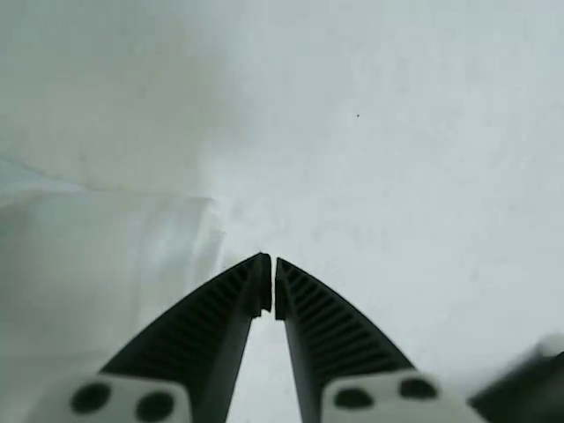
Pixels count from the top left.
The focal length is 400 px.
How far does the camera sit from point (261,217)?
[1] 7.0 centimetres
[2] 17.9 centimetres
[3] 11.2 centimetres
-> 2
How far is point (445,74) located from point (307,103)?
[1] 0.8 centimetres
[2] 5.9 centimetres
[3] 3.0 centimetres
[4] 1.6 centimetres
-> 2
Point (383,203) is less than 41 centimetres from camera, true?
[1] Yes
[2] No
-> 1
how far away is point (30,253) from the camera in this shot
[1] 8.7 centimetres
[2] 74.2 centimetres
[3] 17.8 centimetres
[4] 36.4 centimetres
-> 3
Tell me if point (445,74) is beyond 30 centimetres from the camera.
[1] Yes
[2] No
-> 2
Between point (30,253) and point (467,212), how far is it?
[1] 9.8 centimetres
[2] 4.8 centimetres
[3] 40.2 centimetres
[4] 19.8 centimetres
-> 4
